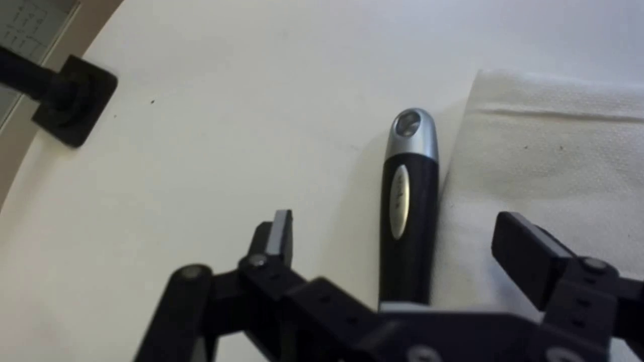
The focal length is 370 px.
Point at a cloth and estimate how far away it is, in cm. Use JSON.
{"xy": [549, 155], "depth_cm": 17.7}
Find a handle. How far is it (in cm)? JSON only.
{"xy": [410, 170], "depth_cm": 18.8}
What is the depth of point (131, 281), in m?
0.267
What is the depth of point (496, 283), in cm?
17.2
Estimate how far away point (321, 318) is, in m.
0.084
